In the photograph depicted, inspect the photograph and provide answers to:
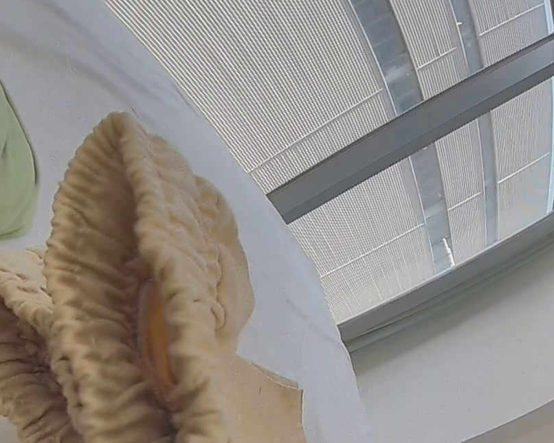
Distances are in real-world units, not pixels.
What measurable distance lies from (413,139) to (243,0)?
823 millimetres

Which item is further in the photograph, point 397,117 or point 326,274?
point 326,274

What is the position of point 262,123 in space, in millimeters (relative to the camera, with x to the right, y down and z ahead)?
(-47, -381, 1417)

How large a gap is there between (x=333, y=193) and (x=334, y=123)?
0.936 ft

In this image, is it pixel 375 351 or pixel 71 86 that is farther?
pixel 375 351

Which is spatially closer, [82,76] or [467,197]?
[82,76]

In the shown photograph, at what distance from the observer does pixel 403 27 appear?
1334mm

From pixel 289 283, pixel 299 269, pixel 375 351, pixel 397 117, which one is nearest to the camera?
pixel 289 283

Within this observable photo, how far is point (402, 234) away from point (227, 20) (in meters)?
1.277

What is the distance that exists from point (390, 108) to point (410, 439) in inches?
64.40

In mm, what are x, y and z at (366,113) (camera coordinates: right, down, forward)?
(374, -445, 1525)

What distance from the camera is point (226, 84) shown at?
1274 millimetres

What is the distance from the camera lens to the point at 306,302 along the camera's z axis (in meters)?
1.011

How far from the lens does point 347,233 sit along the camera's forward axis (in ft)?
5.826

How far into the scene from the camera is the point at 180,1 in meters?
1.040

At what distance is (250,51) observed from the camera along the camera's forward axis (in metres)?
1.224

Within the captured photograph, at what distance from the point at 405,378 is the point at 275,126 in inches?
59.77

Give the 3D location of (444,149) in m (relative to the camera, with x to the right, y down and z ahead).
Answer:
(0.744, -0.332, 1.611)

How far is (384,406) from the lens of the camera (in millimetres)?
1877

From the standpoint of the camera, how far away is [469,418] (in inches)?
66.17

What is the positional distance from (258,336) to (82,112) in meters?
0.358

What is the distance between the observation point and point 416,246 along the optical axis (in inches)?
76.82

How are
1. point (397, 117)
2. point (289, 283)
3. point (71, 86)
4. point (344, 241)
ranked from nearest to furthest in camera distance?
1. point (71, 86)
2. point (289, 283)
3. point (397, 117)
4. point (344, 241)
